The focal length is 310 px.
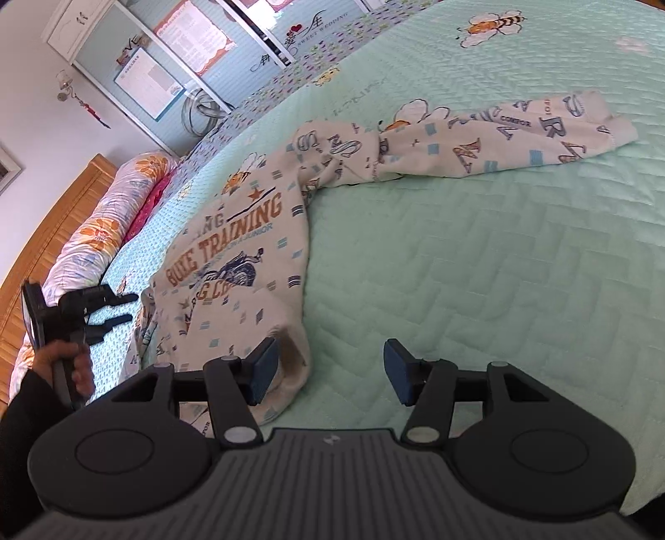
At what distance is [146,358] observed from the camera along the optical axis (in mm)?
411

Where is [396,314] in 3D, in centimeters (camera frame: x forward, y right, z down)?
(19.2, 3.9, 2.7)

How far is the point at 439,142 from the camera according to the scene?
0.231 meters

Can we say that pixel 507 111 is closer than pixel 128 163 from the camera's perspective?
Yes

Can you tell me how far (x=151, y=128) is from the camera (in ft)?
7.253

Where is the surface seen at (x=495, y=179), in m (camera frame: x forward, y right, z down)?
(0.199, 0.119, -0.068)

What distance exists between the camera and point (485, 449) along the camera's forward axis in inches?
1.90

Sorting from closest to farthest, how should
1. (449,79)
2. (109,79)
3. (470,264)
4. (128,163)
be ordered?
1. (470,264)
2. (449,79)
3. (128,163)
4. (109,79)

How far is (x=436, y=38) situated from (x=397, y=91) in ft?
0.726

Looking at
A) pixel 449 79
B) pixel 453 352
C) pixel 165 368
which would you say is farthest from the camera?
pixel 449 79

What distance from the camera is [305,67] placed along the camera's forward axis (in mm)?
998

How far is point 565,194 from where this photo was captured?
155 mm

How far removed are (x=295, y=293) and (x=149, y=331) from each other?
0.344 meters

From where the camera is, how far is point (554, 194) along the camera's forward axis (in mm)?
161

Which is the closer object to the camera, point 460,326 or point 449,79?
point 460,326

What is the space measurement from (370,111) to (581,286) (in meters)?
0.366

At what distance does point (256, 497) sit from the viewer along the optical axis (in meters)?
0.039

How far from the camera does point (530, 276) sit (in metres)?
0.148

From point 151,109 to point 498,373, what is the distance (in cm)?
296.1

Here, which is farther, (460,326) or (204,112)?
(204,112)

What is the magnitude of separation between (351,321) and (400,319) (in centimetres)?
3.8

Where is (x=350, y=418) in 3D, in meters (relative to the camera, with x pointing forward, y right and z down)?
(0.170, 0.010, 0.086)

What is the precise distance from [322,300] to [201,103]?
8.575ft
